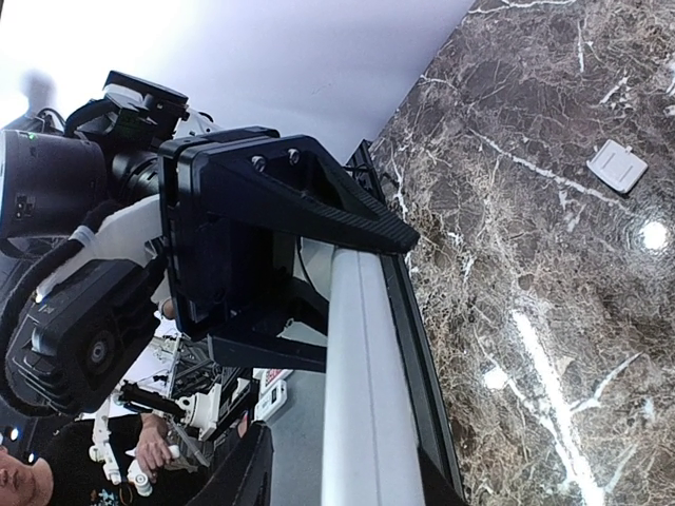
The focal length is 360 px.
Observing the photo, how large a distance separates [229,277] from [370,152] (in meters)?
0.604

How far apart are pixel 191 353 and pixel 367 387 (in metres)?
3.651

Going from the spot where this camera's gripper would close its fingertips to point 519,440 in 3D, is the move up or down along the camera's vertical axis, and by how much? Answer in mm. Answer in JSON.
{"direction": "down", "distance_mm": 93}

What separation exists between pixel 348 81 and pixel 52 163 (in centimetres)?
63.2

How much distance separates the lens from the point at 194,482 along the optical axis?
0.868 metres

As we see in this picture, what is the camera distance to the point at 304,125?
0.736m

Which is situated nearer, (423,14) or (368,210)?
(368,210)

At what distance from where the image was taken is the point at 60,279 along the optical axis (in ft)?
0.328

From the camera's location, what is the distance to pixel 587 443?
0.586ft

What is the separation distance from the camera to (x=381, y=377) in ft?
0.233

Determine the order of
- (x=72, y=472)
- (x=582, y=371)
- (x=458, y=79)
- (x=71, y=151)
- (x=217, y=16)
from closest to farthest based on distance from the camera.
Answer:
(x=71, y=151) → (x=582, y=371) → (x=458, y=79) → (x=217, y=16) → (x=72, y=472)

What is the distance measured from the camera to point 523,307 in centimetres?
27.8

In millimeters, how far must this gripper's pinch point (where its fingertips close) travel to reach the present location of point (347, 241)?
62

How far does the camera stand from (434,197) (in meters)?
0.460

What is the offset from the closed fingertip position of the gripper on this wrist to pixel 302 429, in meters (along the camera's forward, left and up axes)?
(0.443, 0.041, -0.231)

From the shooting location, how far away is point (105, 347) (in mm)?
103

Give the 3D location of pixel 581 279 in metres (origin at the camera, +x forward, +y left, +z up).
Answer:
(0.233, -0.198, -0.020)

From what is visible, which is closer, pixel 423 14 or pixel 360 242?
pixel 360 242

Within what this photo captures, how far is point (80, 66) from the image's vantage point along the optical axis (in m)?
0.586

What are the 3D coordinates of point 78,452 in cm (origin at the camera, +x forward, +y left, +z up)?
(71.9, 67.6, -54.1)

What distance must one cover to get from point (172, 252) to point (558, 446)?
27.4 centimetres

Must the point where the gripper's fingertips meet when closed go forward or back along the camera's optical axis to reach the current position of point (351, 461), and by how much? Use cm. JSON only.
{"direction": "back", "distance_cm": 3.9}

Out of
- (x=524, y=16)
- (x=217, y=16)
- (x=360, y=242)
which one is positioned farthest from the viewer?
(x=217, y=16)

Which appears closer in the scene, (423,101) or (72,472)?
(423,101)

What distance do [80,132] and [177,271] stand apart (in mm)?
135

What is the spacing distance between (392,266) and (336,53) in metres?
0.431

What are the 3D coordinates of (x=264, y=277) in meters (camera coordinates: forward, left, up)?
(0.182, 0.032, -0.012)
